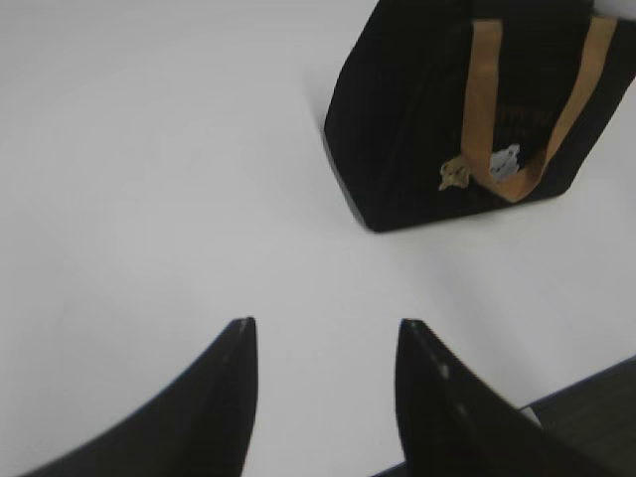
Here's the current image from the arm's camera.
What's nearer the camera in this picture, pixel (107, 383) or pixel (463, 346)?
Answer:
pixel (107, 383)
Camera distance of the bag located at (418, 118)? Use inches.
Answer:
11.5
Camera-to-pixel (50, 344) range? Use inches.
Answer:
11.1
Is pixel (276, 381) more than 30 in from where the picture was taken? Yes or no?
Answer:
No
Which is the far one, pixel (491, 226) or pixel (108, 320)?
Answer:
pixel (491, 226)
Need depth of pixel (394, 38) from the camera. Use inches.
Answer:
11.5
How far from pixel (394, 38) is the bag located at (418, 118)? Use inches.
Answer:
2.0
